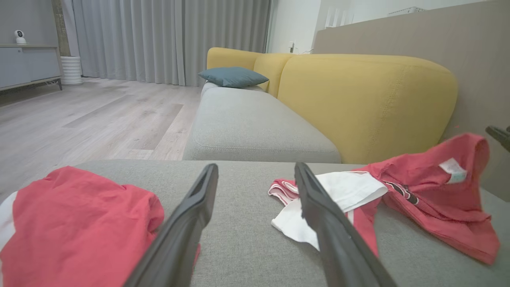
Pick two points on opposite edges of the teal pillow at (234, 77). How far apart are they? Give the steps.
Real size ≈ 58.2 cm
Edge pixels: (202, 77), (265, 77)
Apparent size = 265 - 202 = 63 px
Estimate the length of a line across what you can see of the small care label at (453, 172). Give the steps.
Real size ≈ 4.0 cm
Edge pixels: (448, 159), (458, 182)
Apparent size = √((458 - 448)² + (182 - 159)²) = 25 px
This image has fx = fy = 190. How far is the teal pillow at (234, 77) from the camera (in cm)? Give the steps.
Distance from the camera = focal length × real size / apparent size = 190 × 58.2 / 63 = 175.5 cm
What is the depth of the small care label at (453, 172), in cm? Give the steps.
Distance from the camera = focal length × real size / apparent size = 190 × 4.0 / 25 = 30.4 cm
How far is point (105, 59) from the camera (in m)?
3.101
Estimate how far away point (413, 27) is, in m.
0.830
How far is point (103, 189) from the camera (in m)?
0.247
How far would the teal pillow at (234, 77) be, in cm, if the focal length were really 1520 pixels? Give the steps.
Distance from the camera = focal length × real size / apparent size = 1520 × 58.2 / 63 = 1404.2 cm
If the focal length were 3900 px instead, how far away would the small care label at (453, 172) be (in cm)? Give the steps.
Distance from the camera = focal length × real size / apparent size = 3900 × 4.0 / 25 = 624.0 cm
